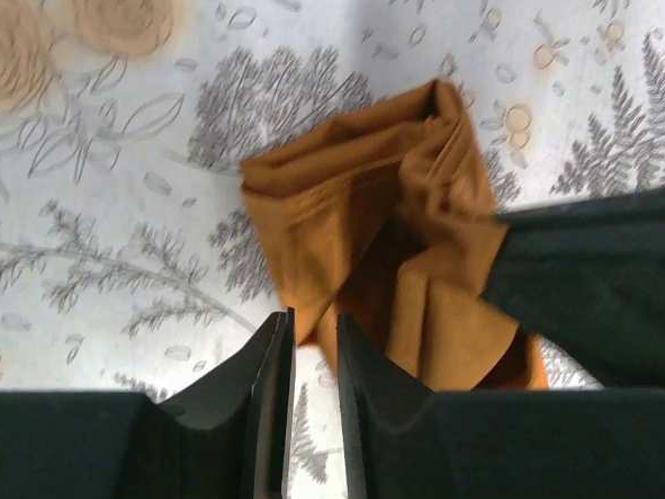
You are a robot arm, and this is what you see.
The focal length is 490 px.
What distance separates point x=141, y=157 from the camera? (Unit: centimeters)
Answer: about 14.8 cm
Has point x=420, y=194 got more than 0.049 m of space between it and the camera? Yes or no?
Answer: yes
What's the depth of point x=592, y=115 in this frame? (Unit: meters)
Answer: about 0.198 m
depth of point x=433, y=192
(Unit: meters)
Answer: about 0.113 m
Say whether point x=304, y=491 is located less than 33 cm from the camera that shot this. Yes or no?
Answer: yes
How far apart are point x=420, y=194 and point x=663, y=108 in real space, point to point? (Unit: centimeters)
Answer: about 15.9 cm
